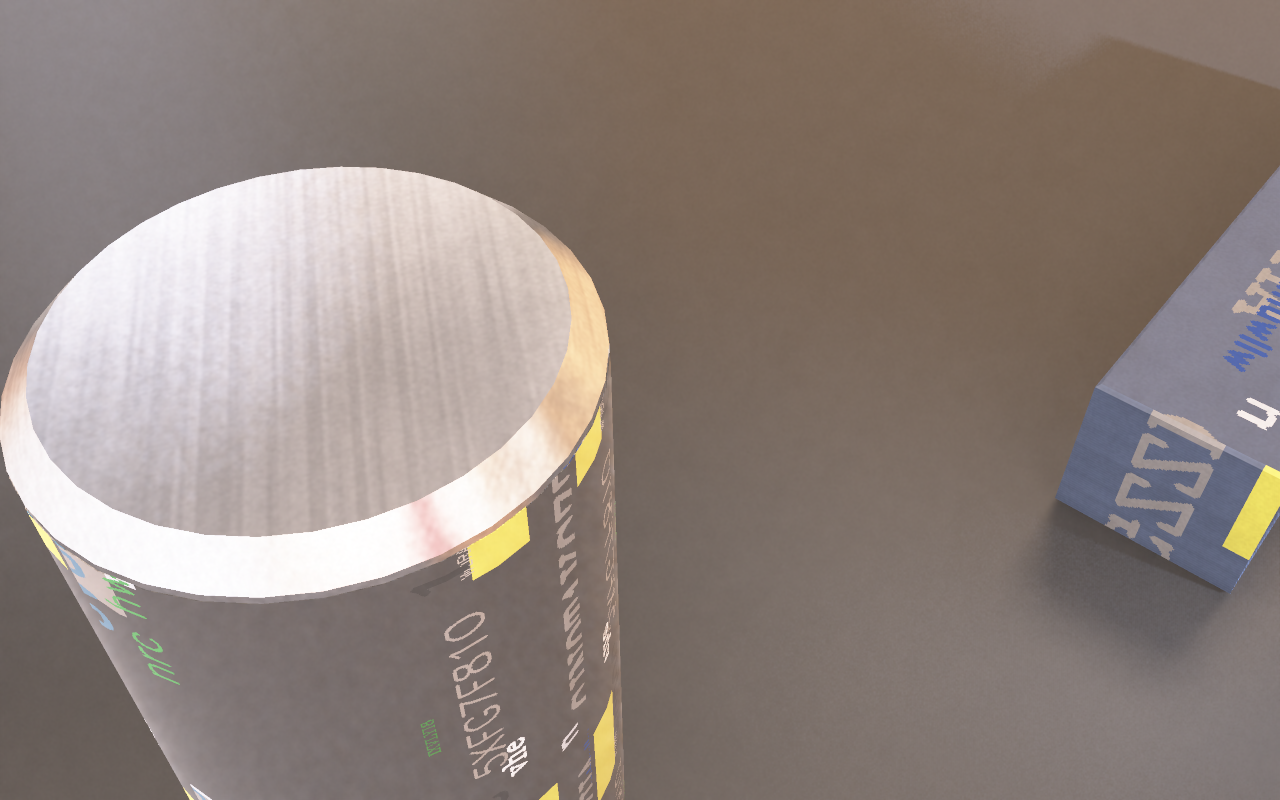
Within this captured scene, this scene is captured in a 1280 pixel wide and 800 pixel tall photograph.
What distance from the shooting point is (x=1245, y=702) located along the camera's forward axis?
0.243 meters

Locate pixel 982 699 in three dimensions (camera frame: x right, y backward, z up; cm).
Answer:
(6.6, -24.3, -5.7)

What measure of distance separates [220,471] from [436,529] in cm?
2.2

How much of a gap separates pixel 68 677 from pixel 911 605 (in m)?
0.168

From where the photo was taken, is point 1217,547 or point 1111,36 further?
point 1111,36

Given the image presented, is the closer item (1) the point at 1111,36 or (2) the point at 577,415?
(2) the point at 577,415

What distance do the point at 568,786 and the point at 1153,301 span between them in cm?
21.9

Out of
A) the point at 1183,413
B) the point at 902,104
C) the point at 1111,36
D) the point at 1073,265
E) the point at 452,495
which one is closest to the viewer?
the point at 452,495

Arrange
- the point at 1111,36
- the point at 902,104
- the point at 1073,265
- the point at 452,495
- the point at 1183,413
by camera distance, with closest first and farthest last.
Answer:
the point at 452,495 → the point at 1183,413 → the point at 1073,265 → the point at 902,104 → the point at 1111,36

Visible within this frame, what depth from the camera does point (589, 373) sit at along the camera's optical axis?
0.136 meters

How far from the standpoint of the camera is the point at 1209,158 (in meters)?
0.364

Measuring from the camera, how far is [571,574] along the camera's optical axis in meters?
0.143

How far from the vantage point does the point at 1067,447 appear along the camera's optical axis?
28.8cm

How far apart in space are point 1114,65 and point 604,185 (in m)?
0.170

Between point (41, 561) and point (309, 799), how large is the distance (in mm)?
149

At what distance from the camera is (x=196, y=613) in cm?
12.1

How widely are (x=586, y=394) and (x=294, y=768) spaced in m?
0.054

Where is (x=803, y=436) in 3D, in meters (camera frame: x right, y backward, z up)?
(0.037, -0.291, -0.008)

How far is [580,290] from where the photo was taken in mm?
144

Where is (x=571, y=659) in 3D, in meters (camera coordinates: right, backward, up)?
(-0.008, -0.154, -0.032)

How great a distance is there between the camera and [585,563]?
14.7cm

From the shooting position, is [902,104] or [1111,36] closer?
[902,104]

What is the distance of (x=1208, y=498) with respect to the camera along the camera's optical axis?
249 mm
